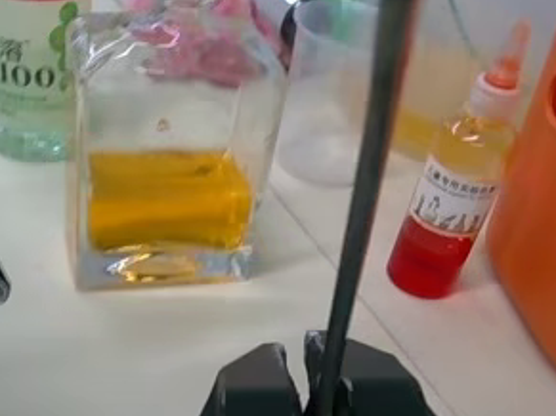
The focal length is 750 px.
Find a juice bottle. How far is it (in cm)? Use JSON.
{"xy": [457, 189], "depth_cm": 37.2}
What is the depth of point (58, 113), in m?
0.42
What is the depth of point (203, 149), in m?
0.34
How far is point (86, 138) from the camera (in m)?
0.33
